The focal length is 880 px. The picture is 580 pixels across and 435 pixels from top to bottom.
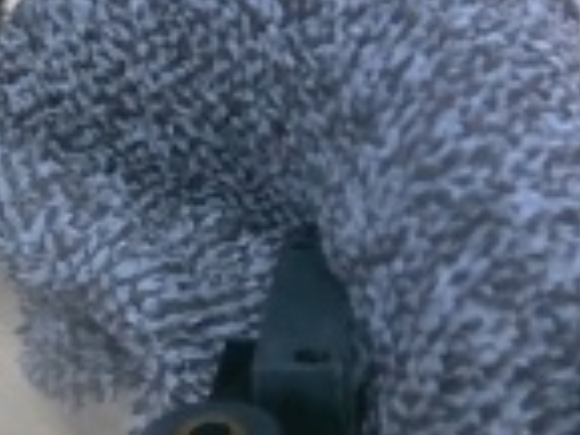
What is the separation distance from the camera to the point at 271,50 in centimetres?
9.3

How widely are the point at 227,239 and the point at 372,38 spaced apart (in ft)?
0.089

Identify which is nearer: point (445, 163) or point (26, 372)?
point (445, 163)

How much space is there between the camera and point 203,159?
98 millimetres

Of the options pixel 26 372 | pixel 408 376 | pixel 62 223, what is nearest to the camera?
pixel 408 376

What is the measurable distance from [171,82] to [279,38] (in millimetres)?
13

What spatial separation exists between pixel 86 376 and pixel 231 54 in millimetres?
42

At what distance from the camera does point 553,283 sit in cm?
7.7

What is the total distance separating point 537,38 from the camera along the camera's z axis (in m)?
0.086

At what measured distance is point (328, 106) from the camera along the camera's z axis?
0.297ft

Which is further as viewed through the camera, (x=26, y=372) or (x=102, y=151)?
(x=26, y=372)

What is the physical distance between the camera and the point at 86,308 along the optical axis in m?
0.097

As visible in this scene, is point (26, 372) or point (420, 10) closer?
point (420, 10)

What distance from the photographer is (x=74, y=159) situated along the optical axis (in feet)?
0.329

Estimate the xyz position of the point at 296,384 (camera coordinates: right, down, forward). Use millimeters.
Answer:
(1, 14, 72)

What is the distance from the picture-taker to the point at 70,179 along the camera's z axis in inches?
3.93

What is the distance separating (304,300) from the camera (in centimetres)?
8.3

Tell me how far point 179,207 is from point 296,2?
2.6 cm

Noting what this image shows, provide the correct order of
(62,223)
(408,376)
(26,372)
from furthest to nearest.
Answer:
(26,372) > (62,223) > (408,376)

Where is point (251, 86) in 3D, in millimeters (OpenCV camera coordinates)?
(-4, -14, 95)

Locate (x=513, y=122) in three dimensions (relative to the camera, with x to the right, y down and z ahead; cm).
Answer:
(2.1, -0.9, 8.2)
